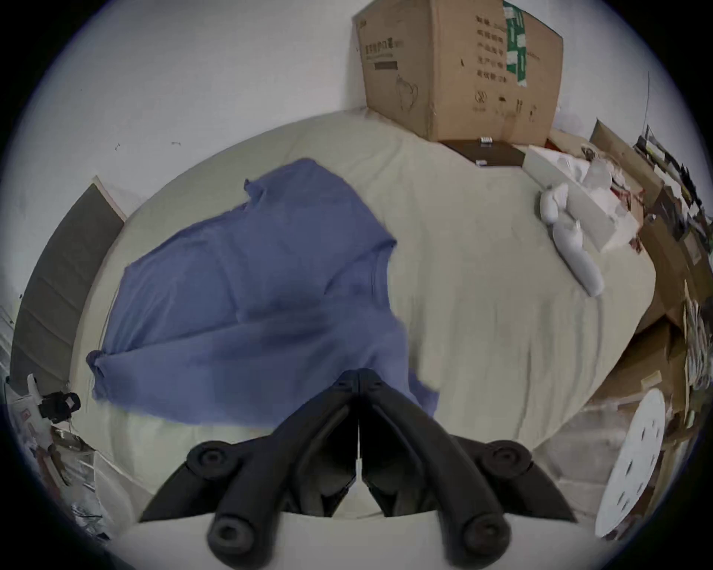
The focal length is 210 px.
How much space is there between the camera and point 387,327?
194 mm

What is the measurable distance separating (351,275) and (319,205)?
138mm

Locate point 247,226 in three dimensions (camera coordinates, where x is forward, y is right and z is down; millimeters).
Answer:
(299, -173, -94)

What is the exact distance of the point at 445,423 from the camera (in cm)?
14.3

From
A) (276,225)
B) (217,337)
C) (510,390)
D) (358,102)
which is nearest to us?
(510,390)

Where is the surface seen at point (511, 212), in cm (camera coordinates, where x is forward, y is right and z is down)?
(26.8, 25.2, -11.8)

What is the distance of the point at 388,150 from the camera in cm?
41.4

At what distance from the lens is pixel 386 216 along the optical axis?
284 mm

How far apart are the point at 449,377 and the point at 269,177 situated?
1.538 ft

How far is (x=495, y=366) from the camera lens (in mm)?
162

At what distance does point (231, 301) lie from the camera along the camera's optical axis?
229 mm

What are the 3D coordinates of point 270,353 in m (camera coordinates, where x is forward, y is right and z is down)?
(0.187, -0.083, 0.066)

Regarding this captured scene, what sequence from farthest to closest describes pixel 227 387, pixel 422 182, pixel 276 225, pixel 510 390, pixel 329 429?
pixel 422 182 → pixel 276 225 → pixel 227 387 → pixel 510 390 → pixel 329 429

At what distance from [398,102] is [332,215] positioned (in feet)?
1.793

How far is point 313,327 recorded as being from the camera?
199 mm

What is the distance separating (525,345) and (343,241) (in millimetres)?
241

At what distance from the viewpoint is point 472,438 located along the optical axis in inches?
5.19

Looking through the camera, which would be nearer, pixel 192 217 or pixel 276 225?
pixel 276 225

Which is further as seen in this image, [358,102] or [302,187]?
[358,102]

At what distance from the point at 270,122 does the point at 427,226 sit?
3.063ft

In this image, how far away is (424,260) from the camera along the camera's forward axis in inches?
9.26

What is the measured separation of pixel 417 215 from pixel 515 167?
0.349 metres

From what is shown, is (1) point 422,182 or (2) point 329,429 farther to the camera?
(1) point 422,182
